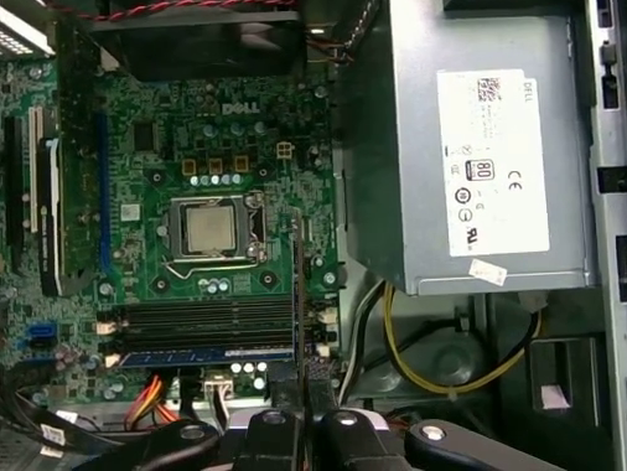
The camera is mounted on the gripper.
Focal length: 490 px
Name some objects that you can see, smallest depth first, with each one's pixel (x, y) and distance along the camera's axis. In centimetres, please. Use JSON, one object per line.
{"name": "black cooling fan", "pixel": [187, 42], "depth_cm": 23.6}
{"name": "black cable bundle", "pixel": [219, 409], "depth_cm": 30.6}
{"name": "black cable bundle", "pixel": [190, 383], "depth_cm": 32.1}
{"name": "yellow cable", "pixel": [389, 291], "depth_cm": 32.2}
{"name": "black cable bundle", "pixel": [364, 309], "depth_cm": 33.8}
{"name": "black cable bundle", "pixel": [429, 327], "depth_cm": 35.2}

